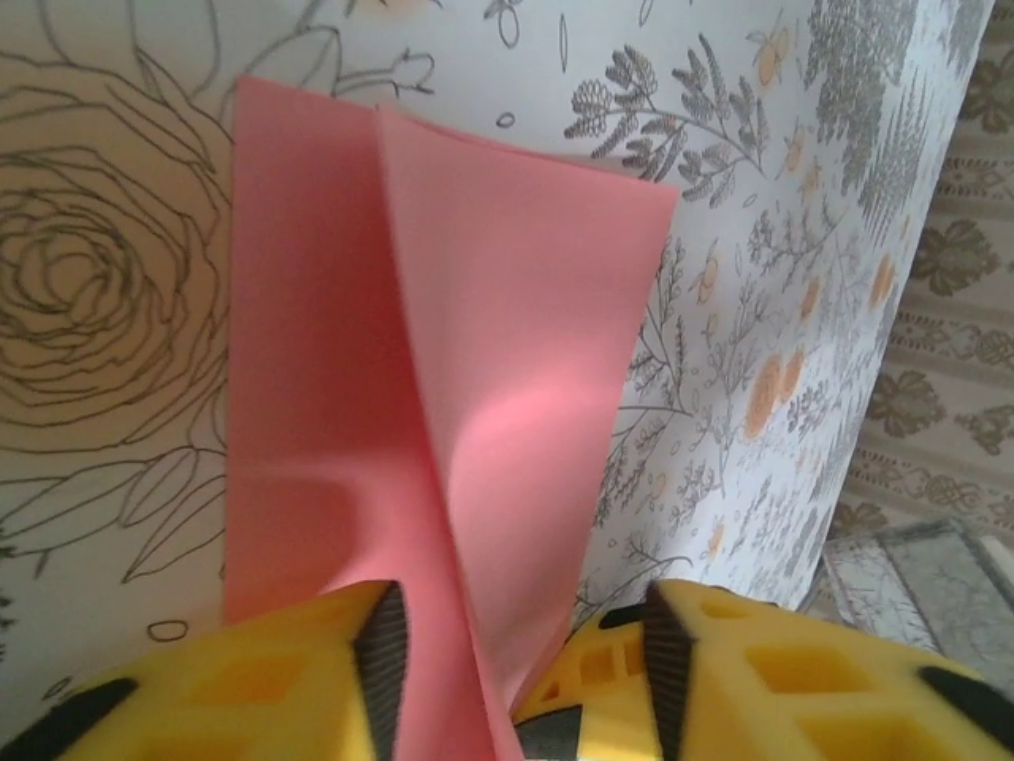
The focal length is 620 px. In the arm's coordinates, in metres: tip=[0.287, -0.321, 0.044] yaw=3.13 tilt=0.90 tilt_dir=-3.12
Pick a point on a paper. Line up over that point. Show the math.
Paper: at (452, 487)
Spot straight below the gripper: (401, 537)
Gap right in the picture ≈ 0.013 m
Gap up in the picture ≈ 0.004 m
Picture right, in the arm's axes = (cos(yaw), sin(yaw)) = (cos(3.13), sin(3.13)) = (-1.000, 0.012)
Picture up, in the arm's axes = (-sin(yaw), cos(yaw)) = (-0.012, -1.000)
Move = gap right × picture right + gap up × picture up = 0.013 × (-1.000, 0.012) + 0.004 × (-0.012, -1.000) = (-0.013, -0.004) m
Target = tip + move = (0.287, -0.321) + (-0.013, -0.004) = (0.274, -0.325) m
Distance to move = √((-0.013)² + (-0.004)²) = 0.014 m
Lined up before the move (within 0.02 m)? 0.014 < 0.02, so yes
